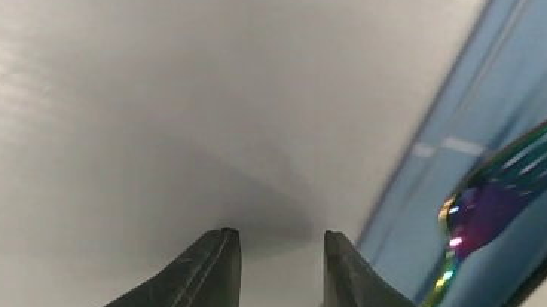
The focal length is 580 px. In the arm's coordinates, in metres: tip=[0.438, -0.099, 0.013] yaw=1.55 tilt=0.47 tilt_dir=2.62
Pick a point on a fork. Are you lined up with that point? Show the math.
Fork: pixel (529, 165)
Spot straight below the gripper: (276, 232)
Error right in the image ~ 0.070 m
Error up in the image ~ 0.013 m
Image right, in the arm's axes = (cos(yaw), sin(yaw)) = (cos(1.55), sin(1.55)) = (0.021, 1.000)
Image up, in the arm's axes = (-sin(yaw), cos(yaw)) = (-1.000, 0.021)
Move = error right * image right + error up * image up = 0.070 * (0.021, 1.000) + 0.013 * (-1.000, 0.021) = (-0.012, 0.070) m
Goal = tip + move = (0.438, -0.099) + (-0.012, 0.070) = (0.426, -0.029) m
Length of the move = sqrt((-0.012)**2 + 0.070**2) = 0.071 m
Lined up (within 0.02 m)? 0.071 >= 0.02, so no
